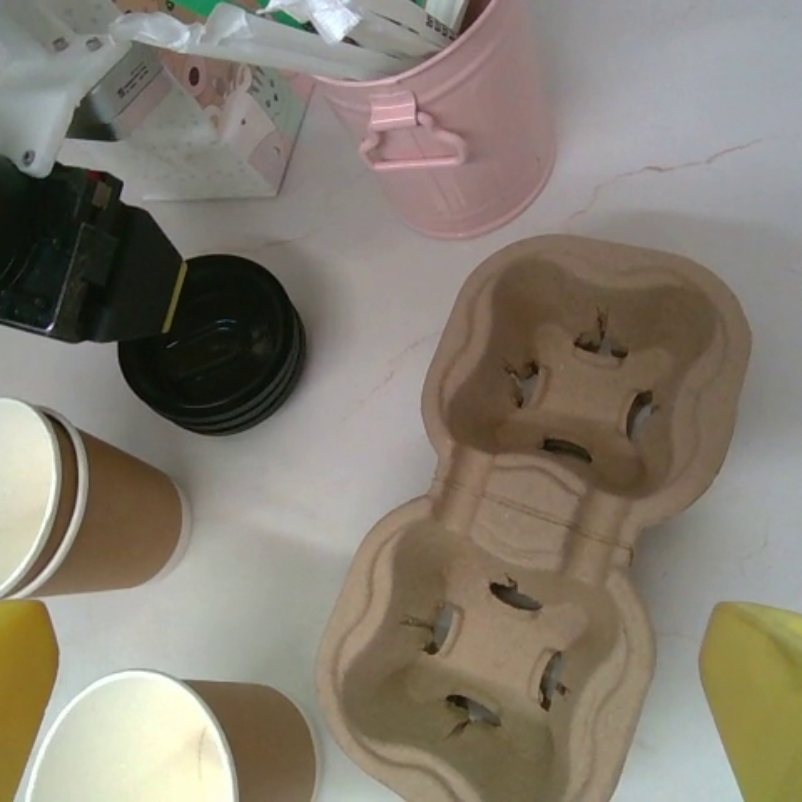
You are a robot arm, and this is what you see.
Horizontally speaking, is the pink bucket at (x=456, y=117) right of the tool tip? Yes or no?

yes

Lateral offset, tool tip to the cardboard cup carrier at (x=448, y=360)? Round it.

right: 3cm

From the fingertips, how far forward (along the gripper axis) is the pink bucket at (x=456, y=117)? Round it.

21cm

Using the camera on my hand, how far up or down is the pink bucket at (x=456, y=117) from where I point? Round it.

up: 6cm

